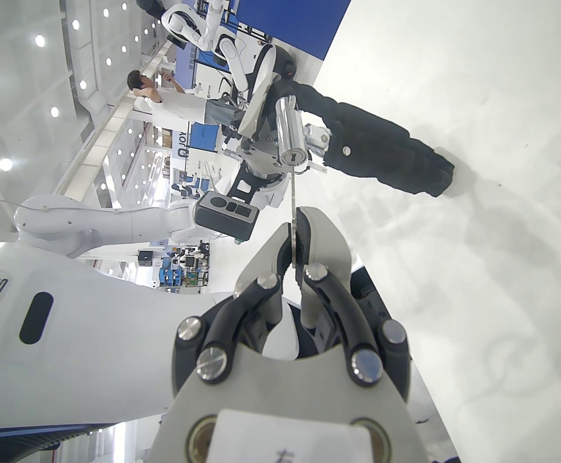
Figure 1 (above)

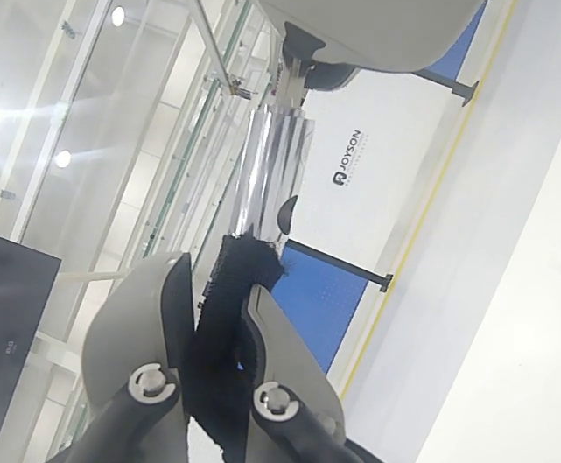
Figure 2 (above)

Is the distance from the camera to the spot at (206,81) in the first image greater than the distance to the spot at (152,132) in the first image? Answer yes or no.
No.
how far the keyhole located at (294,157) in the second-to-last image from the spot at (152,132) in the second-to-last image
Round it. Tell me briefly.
The distance is about 6.5 m.
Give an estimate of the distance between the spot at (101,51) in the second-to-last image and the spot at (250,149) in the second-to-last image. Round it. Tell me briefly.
Close to 6.5 m.
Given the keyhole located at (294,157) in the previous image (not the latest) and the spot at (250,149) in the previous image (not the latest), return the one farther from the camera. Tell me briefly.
The spot at (250,149) in the previous image (not the latest) is further.
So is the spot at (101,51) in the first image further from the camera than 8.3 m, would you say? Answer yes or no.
No.
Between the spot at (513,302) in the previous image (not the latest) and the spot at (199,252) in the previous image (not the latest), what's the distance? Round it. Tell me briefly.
Best guess: 4.1 m.
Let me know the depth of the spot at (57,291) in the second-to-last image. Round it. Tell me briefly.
Close to 0.3 m.
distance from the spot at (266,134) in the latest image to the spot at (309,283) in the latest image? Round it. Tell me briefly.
approx 3.0 m
